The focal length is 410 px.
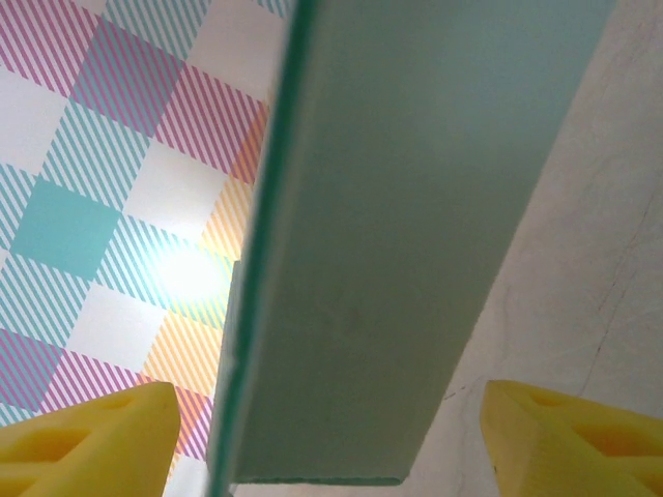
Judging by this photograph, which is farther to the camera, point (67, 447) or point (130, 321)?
point (130, 321)

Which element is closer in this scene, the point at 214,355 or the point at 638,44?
the point at 638,44

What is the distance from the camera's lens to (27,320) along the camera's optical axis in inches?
17.88

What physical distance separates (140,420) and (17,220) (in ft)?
1.530

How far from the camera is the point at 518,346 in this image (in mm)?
198

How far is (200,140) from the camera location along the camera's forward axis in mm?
444

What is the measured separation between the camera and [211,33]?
0.423m

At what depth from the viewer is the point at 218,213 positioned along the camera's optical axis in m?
0.463

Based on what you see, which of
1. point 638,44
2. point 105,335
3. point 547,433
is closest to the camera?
point 547,433

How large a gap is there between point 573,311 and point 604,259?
0.085 ft

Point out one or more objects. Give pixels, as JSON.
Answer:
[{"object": "box", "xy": [414, 238]}]

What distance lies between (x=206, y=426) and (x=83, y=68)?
434 mm

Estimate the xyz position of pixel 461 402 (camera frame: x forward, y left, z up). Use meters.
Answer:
(0.217, -0.073, -0.082)

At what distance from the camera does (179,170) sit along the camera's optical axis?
44.7 centimetres

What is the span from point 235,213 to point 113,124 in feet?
0.515

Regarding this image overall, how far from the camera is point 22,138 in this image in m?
0.416

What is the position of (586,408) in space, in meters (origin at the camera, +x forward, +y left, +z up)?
(0.074, -0.048, -0.029)

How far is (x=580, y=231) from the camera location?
0.632 ft
